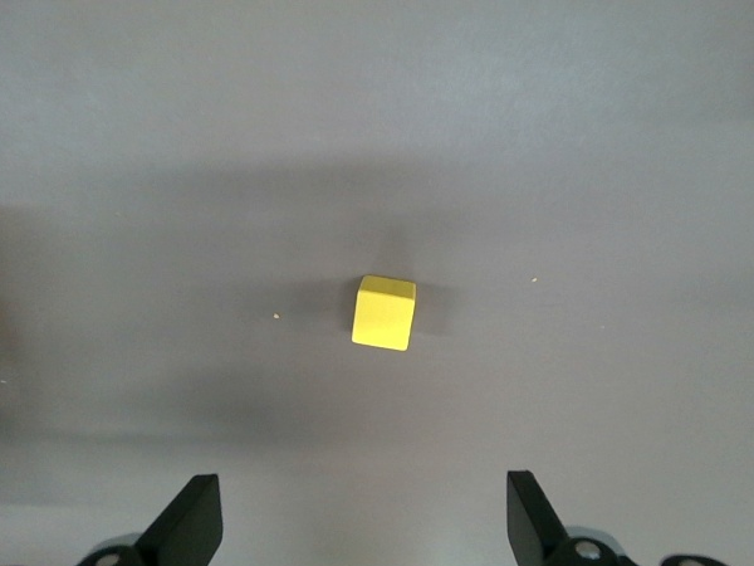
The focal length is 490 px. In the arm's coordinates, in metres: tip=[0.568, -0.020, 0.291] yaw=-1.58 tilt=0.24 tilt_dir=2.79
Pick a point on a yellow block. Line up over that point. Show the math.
Yellow block: pixel (386, 301)
Where the gripper would land: (407, 260)
Gap right in the image ≈ -0.015 m
Gap up in the image ≈ -0.023 m
Image right, in the arm's axes = (cos(yaw), sin(yaw)) = (cos(-1.58), sin(-1.58)) = (-0.009, -1.000)
Image up, in the arm's axes = (-sin(yaw), cos(yaw)) = (1.000, -0.009)
Move = gap right * image right + gap up * image up = -0.015 * (-0.009, -1.000) + (-0.023) * (1.000, -0.009) = (-0.023, 0.015) m
New position = tip + move = (0.568, -0.020) + (-0.023, 0.015) = (0.545, -0.005) m
Length of the move = sqrt((-0.023)^2 + 0.015^2) = 0.027 m
Lined up before the move (within 0.02 m)? 0.027 >= 0.02, so no
